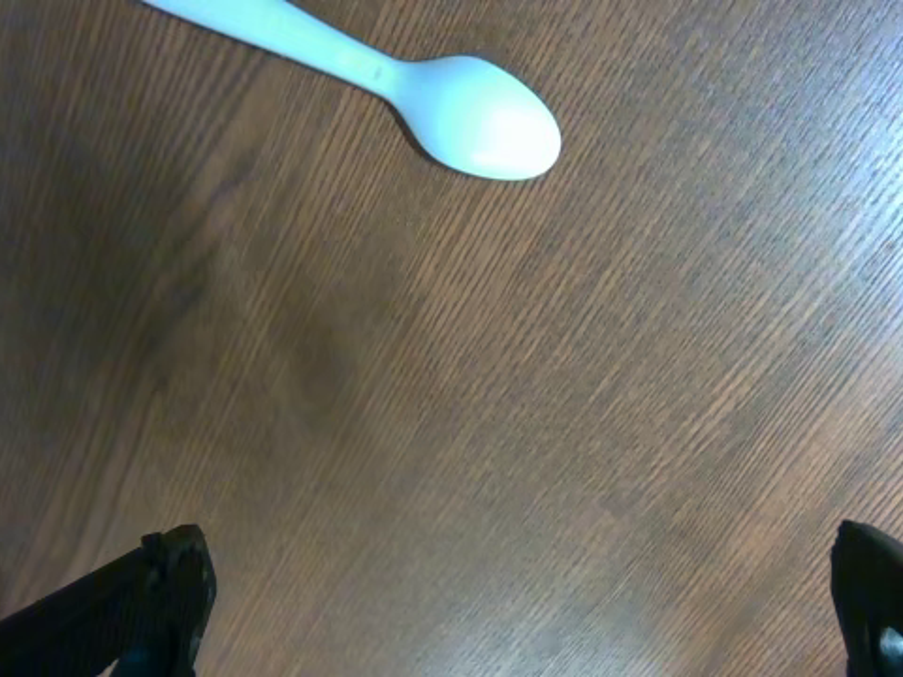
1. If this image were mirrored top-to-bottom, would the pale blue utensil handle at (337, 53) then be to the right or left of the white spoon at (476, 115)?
left
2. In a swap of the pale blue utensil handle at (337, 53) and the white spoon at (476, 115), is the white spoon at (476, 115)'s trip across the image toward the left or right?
left
